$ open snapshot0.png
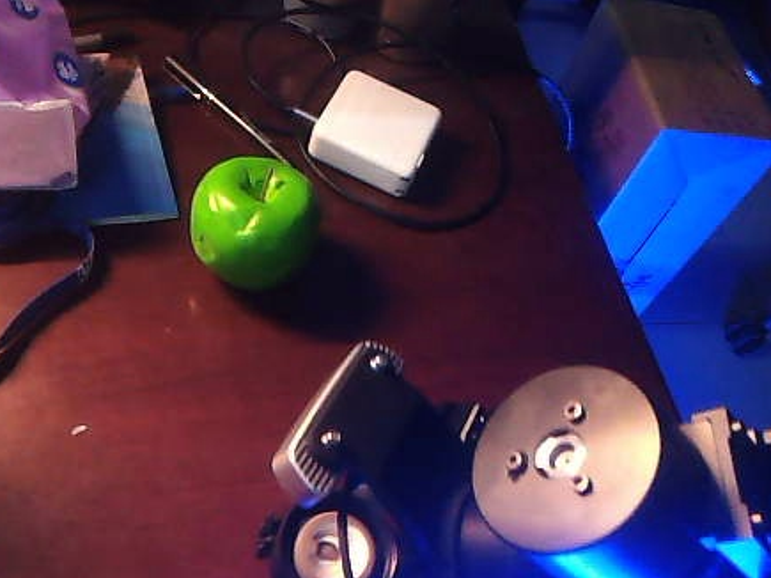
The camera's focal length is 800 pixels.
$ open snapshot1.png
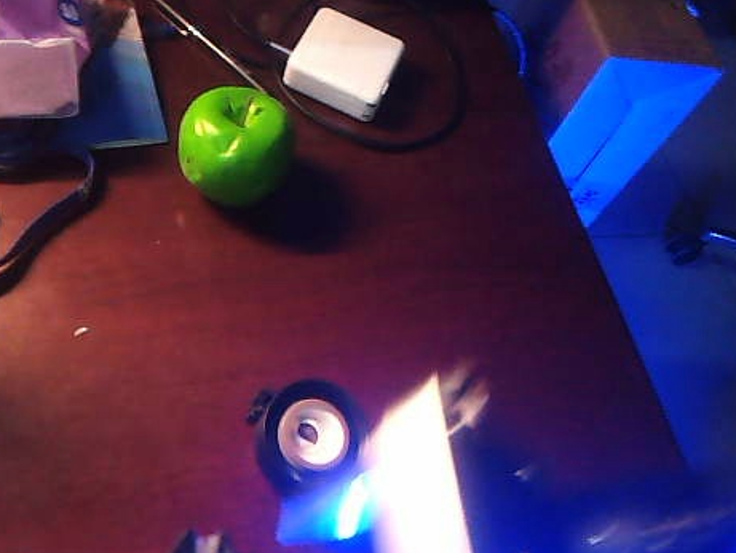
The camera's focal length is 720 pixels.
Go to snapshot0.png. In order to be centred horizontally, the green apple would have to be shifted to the right.
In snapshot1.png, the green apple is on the left.
